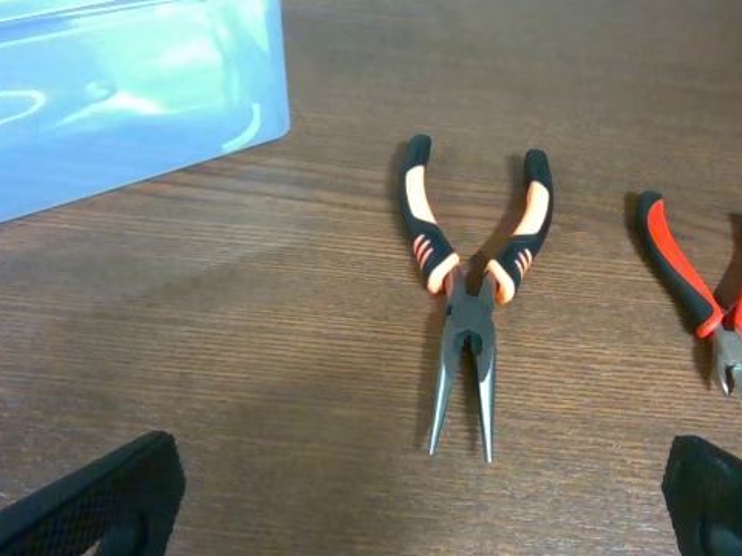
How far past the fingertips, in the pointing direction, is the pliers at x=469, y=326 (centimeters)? roughly 10.8 centimeters
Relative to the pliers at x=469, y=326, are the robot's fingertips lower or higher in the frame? lower
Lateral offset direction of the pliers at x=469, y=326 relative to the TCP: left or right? right
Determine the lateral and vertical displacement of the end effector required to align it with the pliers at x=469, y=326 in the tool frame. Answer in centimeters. 1.9 centimeters to the right; 3.4 centimeters down
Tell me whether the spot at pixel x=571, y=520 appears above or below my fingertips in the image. below
